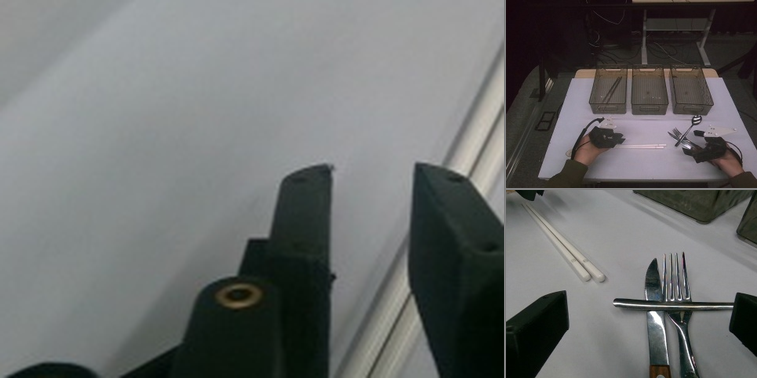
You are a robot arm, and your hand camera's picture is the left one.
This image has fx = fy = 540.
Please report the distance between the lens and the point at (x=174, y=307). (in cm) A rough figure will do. approximately 14 centimeters
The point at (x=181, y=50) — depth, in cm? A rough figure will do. approximately 17 centimeters
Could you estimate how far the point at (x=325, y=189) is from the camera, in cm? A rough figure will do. approximately 9 centimeters
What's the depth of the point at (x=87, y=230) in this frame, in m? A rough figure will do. approximately 0.15 meters
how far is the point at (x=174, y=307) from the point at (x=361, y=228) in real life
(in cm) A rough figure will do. approximately 5 centimeters
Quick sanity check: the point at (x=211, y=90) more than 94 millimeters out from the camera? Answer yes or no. yes
